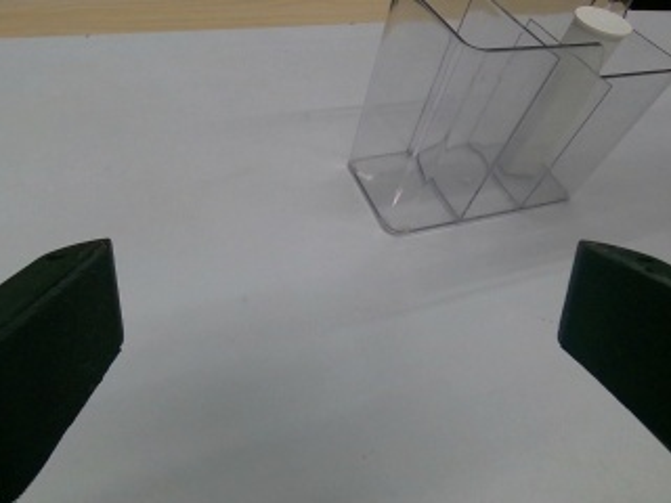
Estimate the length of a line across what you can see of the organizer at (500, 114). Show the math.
Actual size ≈ 13.4 cm
Opposite edges: (361, 117), (638, 117)
Apparent size = 638 - 361 = 277 px
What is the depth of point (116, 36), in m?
0.313
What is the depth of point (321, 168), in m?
0.259
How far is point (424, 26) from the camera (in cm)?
17.2
